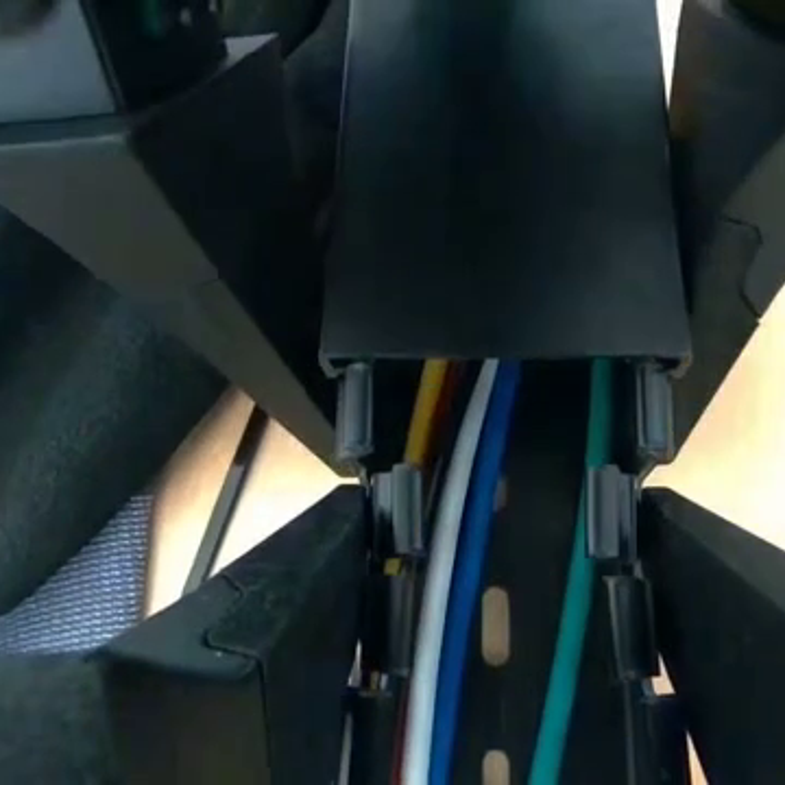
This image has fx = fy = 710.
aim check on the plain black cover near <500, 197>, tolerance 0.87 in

no

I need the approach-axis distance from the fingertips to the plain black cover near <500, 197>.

0.8 cm

